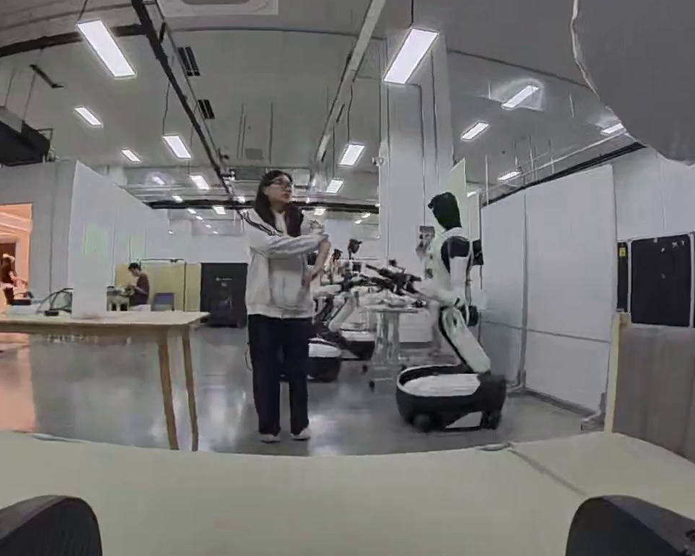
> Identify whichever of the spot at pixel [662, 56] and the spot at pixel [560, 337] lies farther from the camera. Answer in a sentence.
The spot at pixel [560, 337] is further.
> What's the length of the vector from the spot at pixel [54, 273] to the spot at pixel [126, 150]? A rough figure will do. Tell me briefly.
Close to 3.5 meters.
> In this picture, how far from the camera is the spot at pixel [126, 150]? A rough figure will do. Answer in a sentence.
It's roughly 8.0 meters from the lens.
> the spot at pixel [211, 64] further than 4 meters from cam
yes
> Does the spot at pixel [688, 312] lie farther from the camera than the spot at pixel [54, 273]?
no
